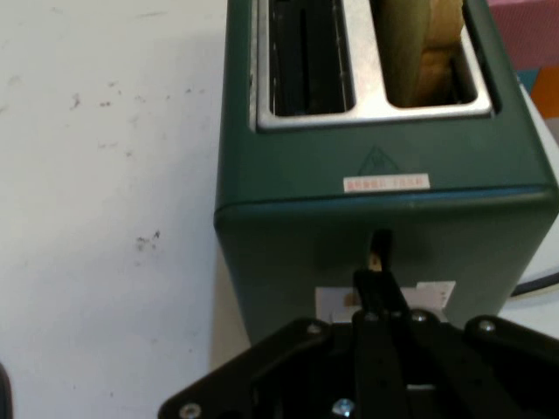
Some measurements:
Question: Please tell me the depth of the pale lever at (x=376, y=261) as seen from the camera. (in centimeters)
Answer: 21.4 centimeters.

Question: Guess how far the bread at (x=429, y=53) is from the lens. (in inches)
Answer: 9.1 inches.

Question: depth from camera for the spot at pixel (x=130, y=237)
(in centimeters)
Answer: 39.5 centimeters.

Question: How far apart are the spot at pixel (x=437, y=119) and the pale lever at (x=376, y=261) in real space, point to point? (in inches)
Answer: 2.4 inches.

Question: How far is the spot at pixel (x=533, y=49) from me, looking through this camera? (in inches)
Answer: 38.2 inches.

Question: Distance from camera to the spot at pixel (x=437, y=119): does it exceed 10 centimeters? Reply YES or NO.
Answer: YES.

